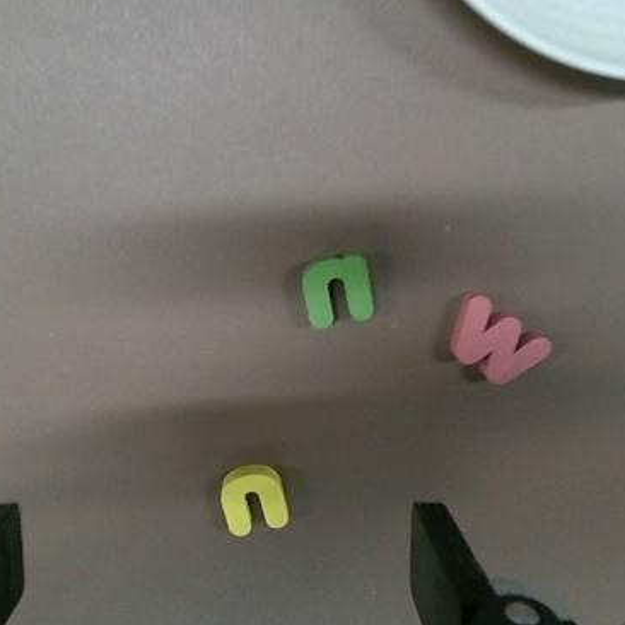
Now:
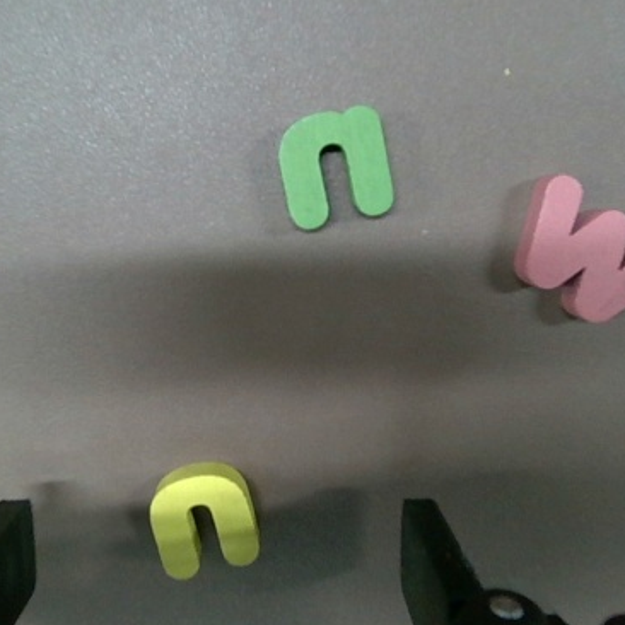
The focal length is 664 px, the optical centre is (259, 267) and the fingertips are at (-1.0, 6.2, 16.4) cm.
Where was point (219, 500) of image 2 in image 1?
[264, 489]
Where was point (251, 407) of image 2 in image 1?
[284, 432]
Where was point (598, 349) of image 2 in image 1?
[501, 397]
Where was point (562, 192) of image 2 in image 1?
[479, 306]
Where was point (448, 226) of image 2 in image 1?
[408, 321]
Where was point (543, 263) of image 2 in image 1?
[466, 349]
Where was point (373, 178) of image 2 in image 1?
[361, 298]
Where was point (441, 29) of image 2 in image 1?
[405, 202]
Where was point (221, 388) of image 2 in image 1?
[265, 421]
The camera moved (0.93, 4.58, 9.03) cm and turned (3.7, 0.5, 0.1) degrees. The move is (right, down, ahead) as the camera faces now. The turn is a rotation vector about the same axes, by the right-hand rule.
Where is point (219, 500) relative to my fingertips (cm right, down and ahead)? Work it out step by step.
In image 1: (264, 489)
Lens distortion: small
With the camera's turn undone = (264, 489) rotated by (-3.7, -0.5, -0.1) degrees = (259, 538)
Shift in x = 259 − 219 = 40 px
Pixels from centre = 259 − 259 = 0 px
Depth = (focal length × move right − pixels from centre × move ahead) / shift = (664 × 0.93 − 0 × 9.03) / 40 = (617.52 − 0) / 40 = 617.52 / 40 = 15.4 cm
Right of the camera = (x − centre x) × depth / focal length = (219 − 259) × 15.4 / 664 = -0.9 cm
Down from the camera = (y − centre y) × depth / focal length = (500 − 267) × 15.4 / 664 = 5.4 cm
From the fingertips = (right, down, depth) − fingertips = (-0.9, 5.4, 15.4) − (-1.0, 6.2, 16.4) = (0.1, -0.8, -1.0) cm
If I closed now, would that point be between the fingertips? yes
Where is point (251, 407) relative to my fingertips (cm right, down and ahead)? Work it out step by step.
In image 1: (284, 432)
Lens distortion: small
With the camera's turn undone = (284, 432) rotated by (-3.7, -0.5, -0.1) degrees = (279, 478)
Shift in y = 478 − 407 = 71 px
Pixels from centre = 478 − 267 = 211 px
Depth = (focal length × move down − pixels from centre × move ahead) / shift = (664 × 4.58 − 211 × 9.03) / 71 = (3041.12 − 1905.33) / 71 = 1135.79 / 71 = 16.0 cm
Right of the camera = (x − centre x) × depth / focal length = (251 − 259) × 16.0 / 664 = -0.2 cm
Down from the camera = (y − centre y) × depth / focal length = (407 − 267) × 16.0 / 664 = 3.4 cm
From the fingertips = (right, down, depth) − fingertips = (-0.2, 3.4, 16.0) − (-1.0, 6.2, 16.4) = (0.8, -2.8, -0.4) cm
If I closed now, would that point be between the fingertips? no
